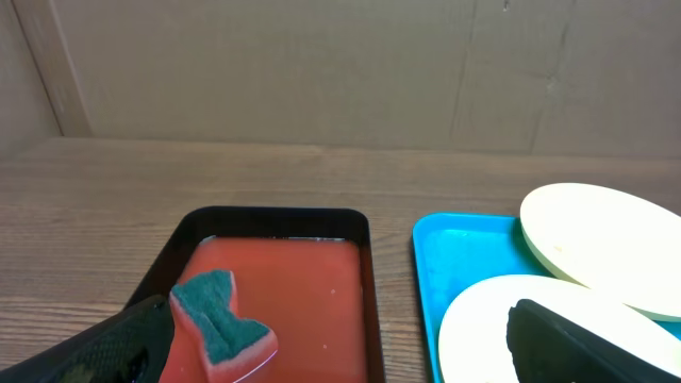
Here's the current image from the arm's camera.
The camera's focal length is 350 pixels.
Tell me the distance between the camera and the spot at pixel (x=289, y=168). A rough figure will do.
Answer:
It's 54 cm away.
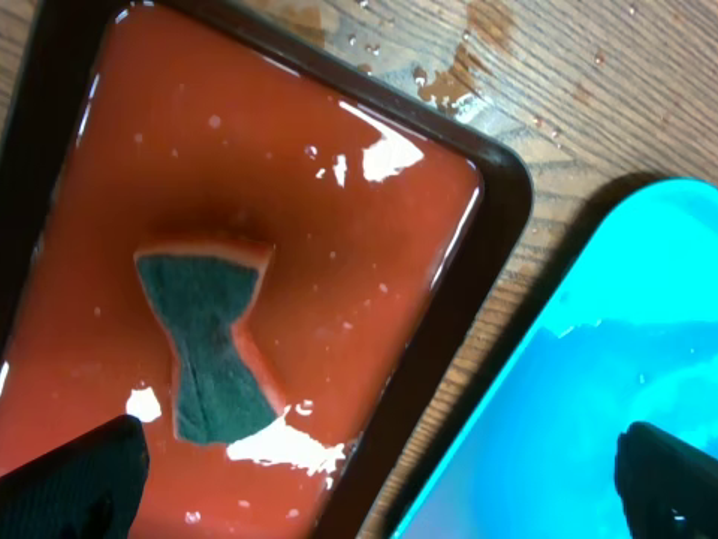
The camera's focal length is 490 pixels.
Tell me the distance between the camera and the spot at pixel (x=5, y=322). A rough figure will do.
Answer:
It's 21 cm away.
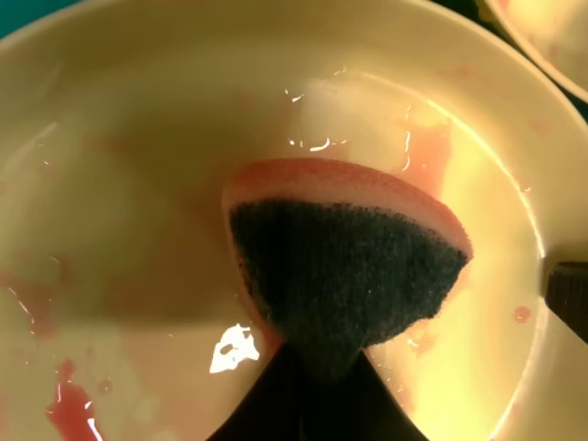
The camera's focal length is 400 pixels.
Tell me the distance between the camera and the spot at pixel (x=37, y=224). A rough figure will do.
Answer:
It's 10 cm away.
